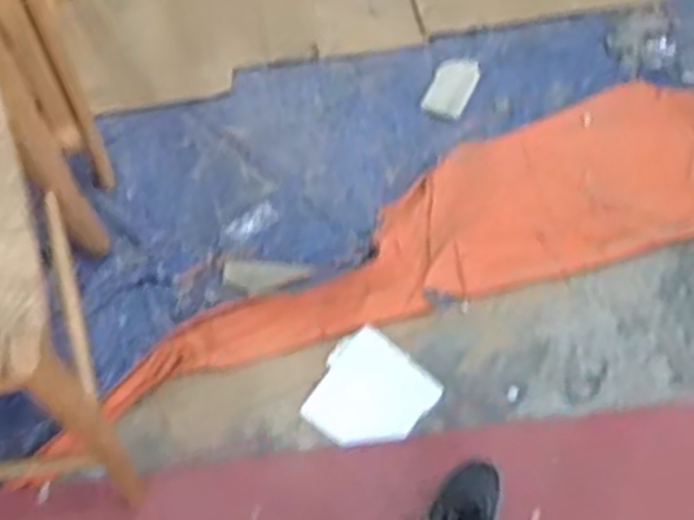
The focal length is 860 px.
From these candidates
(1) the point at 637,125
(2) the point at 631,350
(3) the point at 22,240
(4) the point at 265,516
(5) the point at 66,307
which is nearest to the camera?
(3) the point at 22,240

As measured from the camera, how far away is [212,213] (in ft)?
5.12

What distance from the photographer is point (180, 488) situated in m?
1.35

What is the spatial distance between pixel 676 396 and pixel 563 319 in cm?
22.1

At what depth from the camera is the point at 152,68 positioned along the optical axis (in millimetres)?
1652

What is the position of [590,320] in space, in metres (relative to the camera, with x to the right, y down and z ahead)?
(0.411, 0.105, 1.486)

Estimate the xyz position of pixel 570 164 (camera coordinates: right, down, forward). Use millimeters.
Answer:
(396, -169, 1587)

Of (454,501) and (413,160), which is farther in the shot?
(413,160)

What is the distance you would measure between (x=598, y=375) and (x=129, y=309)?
0.80 m

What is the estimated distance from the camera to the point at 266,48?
168.5cm

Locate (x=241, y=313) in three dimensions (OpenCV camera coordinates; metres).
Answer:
(-0.178, 0.090, 1.447)

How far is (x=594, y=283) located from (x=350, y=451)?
1.686 feet

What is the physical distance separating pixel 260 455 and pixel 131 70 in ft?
2.53

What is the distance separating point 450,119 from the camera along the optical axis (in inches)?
64.36

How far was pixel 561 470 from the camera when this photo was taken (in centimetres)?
135.9

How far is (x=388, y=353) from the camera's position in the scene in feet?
4.80

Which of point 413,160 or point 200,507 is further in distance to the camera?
point 413,160

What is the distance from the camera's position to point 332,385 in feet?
4.71

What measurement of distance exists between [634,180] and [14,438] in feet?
3.80

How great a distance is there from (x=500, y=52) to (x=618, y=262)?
0.47 metres

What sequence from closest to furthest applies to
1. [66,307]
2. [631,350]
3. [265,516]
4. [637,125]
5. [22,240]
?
[22,240], [66,307], [265,516], [631,350], [637,125]

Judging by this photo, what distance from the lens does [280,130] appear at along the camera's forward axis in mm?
1627

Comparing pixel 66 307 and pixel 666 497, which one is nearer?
pixel 66 307
